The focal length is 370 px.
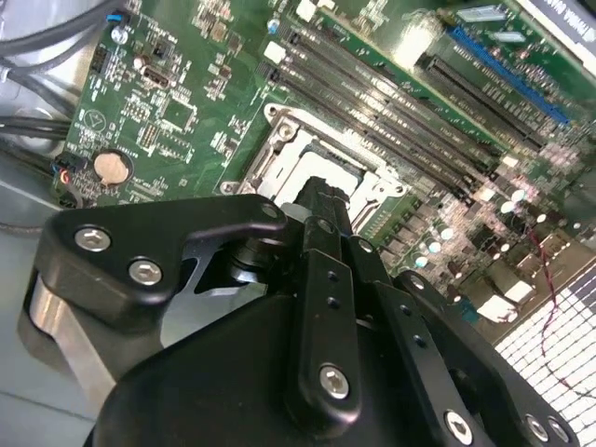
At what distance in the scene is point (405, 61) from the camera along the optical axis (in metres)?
0.201

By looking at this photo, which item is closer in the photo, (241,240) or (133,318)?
(133,318)

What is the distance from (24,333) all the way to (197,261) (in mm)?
38

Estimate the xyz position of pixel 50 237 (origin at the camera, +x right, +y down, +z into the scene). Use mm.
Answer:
(-44, 3, 66)

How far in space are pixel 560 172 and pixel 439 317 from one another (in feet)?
0.631

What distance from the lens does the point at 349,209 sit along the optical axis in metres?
0.237

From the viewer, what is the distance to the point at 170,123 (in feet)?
0.702

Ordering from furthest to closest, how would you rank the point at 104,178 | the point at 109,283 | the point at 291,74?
the point at 104,178 → the point at 291,74 → the point at 109,283

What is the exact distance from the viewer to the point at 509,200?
234 millimetres

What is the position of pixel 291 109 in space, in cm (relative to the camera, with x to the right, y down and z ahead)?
(-0.2, -6.4, 21.0)

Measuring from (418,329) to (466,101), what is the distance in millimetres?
167

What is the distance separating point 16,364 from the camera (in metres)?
0.152

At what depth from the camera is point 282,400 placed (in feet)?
0.204

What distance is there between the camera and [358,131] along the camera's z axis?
0.710ft

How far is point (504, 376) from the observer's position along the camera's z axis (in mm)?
87

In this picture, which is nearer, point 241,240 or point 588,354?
point 241,240

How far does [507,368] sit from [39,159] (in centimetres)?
27.4

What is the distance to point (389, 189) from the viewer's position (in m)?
0.232

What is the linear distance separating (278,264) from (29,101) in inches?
8.28

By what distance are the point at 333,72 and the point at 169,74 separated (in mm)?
89

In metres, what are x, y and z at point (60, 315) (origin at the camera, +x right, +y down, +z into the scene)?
(-0.044, 0.017, 0.068)

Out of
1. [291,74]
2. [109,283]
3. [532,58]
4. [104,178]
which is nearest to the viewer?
[109,283]

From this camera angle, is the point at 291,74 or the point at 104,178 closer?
the point at 291,74
